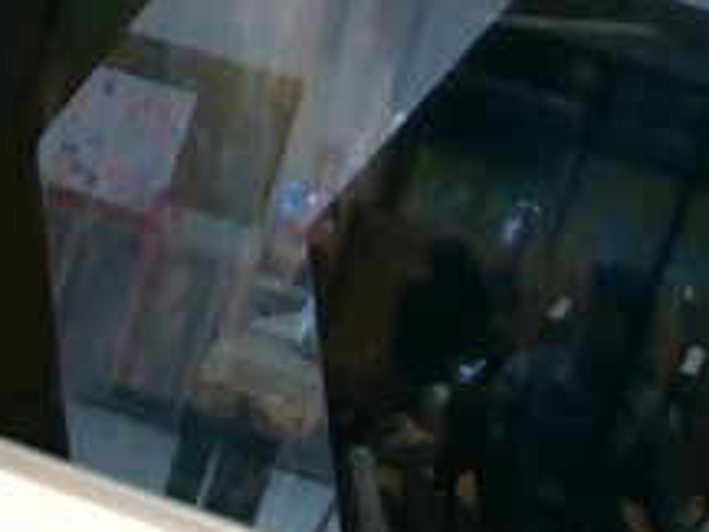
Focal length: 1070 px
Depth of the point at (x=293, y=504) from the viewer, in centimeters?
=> 73.5 centimeters
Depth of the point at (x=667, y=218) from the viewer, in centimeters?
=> 71.7 centimeters
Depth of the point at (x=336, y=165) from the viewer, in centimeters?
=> 73.0 centimeters
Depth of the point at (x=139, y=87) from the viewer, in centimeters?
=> 73.9 centimeters
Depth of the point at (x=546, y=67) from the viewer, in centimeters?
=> 72.0 centimeters
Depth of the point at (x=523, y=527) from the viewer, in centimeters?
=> 72.6 centimeters
